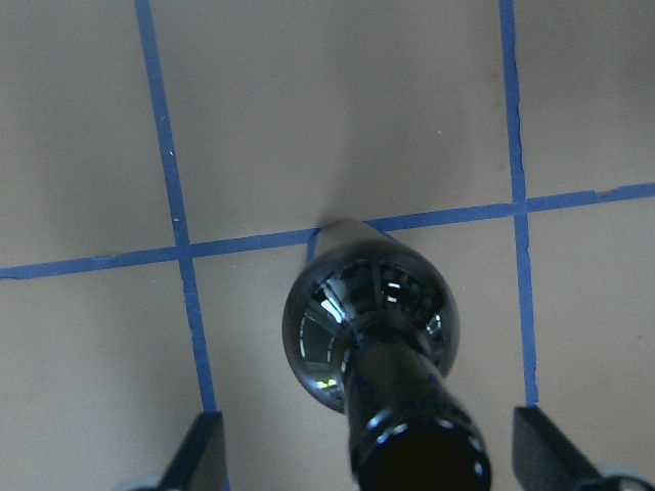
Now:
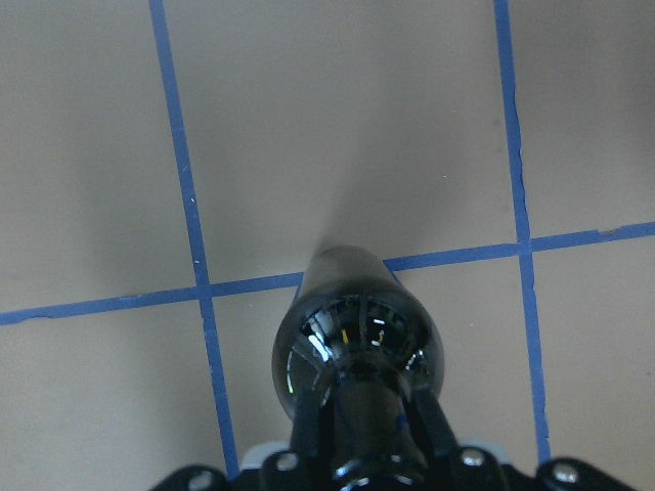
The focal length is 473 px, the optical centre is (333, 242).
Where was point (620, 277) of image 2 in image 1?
[615, 239]
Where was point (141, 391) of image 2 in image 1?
[117, 357]
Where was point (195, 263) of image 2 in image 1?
[175, 221]
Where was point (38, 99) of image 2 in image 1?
out of view
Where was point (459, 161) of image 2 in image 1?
[455, 115]
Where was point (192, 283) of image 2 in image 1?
[172, 243]
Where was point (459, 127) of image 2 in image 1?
[455, 79]
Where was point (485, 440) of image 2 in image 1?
[475, 405]
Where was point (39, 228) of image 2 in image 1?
[2, 182]
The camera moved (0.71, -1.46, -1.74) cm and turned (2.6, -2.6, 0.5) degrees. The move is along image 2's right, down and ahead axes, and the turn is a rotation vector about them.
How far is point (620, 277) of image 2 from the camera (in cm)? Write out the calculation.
In image 1: (615, 239)
Lens distortion: small
With the camera's turn undone = (615, 239) rotated by (-2.6, 2.6, -0.5) degrees = (645, 258)
Shift in x = 645 - 620 = 25 px
Pixels from centre = 645 - 333 = 312 px
Depth = (focal length * move right - pixels from centre * move ahead) / shift = (473 * 0.71 - 312 * (-1.74)) / 25 = (335.83 - (-542.88)) / 25 = 878.71 / 25 = 35.1 cm
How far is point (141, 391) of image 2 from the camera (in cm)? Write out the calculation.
In image 1: (117, 357)
Lens distortion: small
With the camera's turn undone = (117, 357) rotated by (-2.6, 2.6, -0.5) degrees = (141, 379)
Shift in y = 379 - 391 = -12 px
Pixels from centre = 379 - 242 = 137 px
Depth = (focal length * move down - pixels from centre * move ahead) / shift = (473 * (-1.46) - 137 * (-1.74)) / (-12) = (-690.58 - (-238.38)) / (-12) = -452.2 / (-12) = 37.7 cm
